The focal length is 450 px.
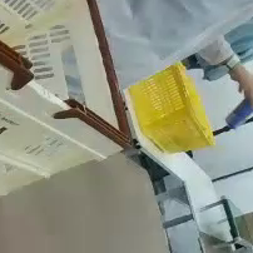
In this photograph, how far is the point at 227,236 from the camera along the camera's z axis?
3228 millimetres

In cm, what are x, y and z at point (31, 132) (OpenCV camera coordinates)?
(-9.5, 0.4, 45.0)

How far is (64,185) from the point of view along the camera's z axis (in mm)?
817

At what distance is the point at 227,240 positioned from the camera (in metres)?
3.183

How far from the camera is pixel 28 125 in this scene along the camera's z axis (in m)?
0.436

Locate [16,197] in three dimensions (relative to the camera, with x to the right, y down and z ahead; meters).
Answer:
(-0.164, 0.103, 0.658)

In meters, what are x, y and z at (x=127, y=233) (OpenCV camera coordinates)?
(0.002, 0.245, 1.023)

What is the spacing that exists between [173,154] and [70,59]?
131.6 centimetres

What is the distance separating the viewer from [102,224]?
0.911 meters

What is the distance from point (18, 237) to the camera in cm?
61.6

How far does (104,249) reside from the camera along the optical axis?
0.874m

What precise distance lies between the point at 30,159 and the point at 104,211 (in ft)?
1.496

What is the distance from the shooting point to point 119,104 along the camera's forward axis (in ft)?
1.908

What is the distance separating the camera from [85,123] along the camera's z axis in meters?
0.464
